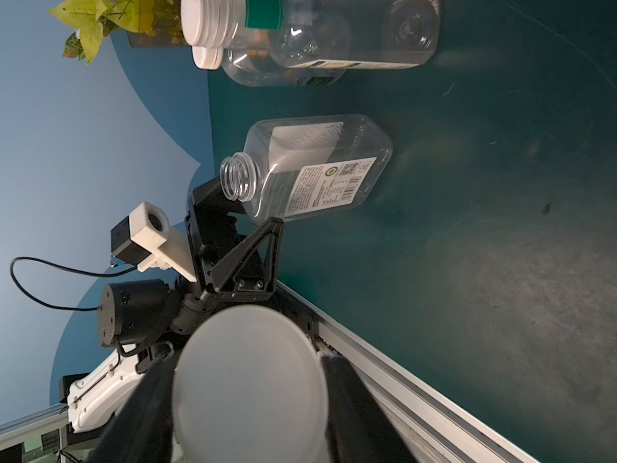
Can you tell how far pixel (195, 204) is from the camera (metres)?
about 0.332 m
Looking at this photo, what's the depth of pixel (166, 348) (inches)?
about 13.4 in
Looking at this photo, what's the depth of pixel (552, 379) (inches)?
about 11.3 in
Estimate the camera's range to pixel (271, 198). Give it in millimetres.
about 308 mm
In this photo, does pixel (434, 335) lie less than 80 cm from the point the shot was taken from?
yep
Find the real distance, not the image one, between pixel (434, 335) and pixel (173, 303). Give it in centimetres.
about 25.0 cm
